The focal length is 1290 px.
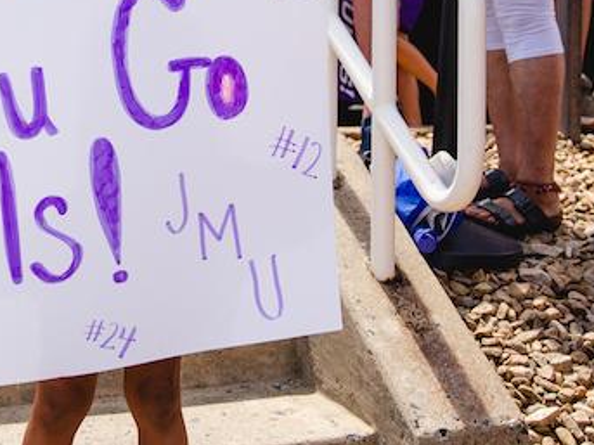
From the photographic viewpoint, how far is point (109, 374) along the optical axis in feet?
9.85

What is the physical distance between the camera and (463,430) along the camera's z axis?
2.65 meters

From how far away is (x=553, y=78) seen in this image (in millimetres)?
3536

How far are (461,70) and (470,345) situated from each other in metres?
0.78

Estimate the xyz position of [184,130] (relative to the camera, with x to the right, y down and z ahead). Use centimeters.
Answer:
(-19, -16, 220)

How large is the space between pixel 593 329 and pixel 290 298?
1151mm

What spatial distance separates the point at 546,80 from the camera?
3.53m

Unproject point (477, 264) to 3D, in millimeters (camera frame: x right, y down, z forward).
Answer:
(449, 102, 3336)

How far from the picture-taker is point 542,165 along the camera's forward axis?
364 cm

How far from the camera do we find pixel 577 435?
283 centimetres

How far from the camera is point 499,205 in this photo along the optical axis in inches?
141

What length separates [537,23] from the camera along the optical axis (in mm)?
3528

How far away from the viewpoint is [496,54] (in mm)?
3694

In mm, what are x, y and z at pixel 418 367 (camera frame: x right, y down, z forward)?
(251, 303, 2785)

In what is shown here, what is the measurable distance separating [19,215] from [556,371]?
140 cm

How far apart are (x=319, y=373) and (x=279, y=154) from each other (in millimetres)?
910
